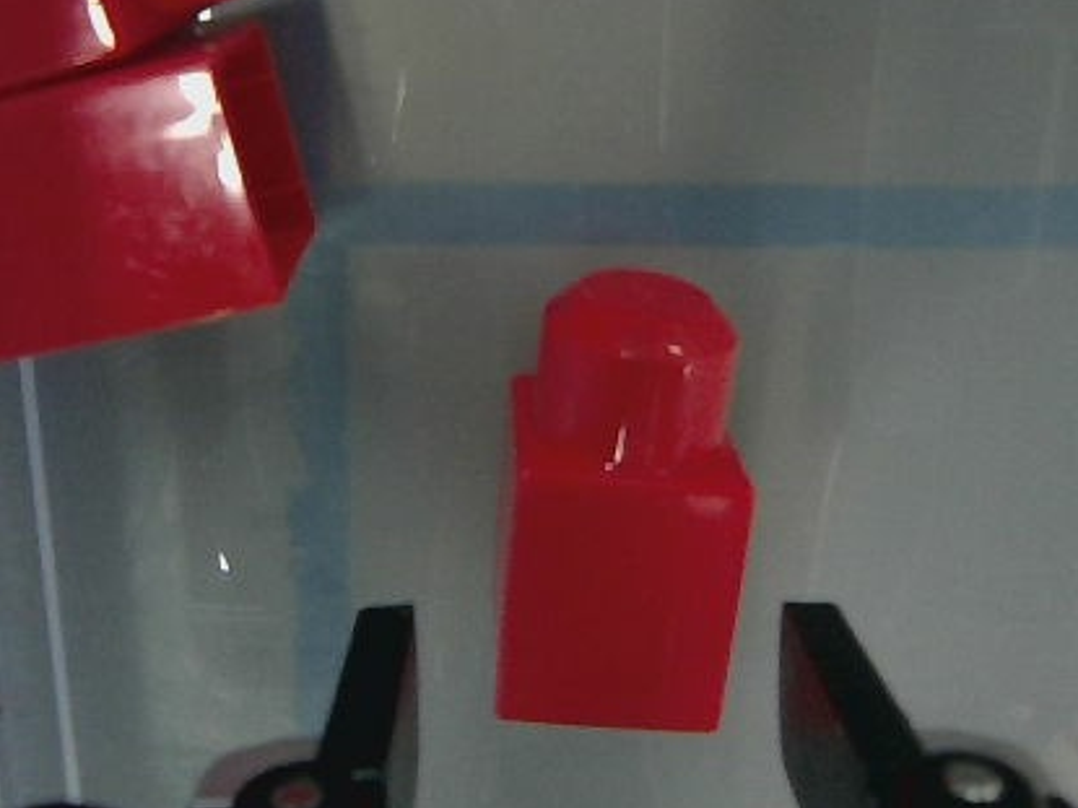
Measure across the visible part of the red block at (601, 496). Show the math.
True size: about 3.0 cm
Endpoints: (512, 492), (753, 505)
Size in the image = sqrt((753 - 512)^2 + (505 - 492)^2) = 241 px
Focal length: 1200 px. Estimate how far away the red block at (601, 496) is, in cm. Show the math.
Distance = focal length * true size / size in the image = 1200 * 3.0 / 241 = 14.9 cm
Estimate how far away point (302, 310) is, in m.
0.178
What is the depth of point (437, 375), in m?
0.181
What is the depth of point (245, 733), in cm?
19.8
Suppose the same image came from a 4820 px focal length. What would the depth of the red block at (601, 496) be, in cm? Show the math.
Distance = focal length * true size / size in the image = 4820 * 3.0 / 241 = 60.0 cm
